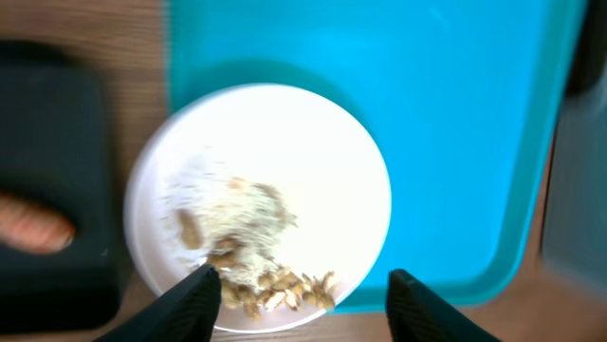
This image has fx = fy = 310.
TCP advance needed to reach the white plate near <285, 138>	14.2 centimetres
the white plate near <285, 138> left-right offset from the jaws	1.3 centimetres left
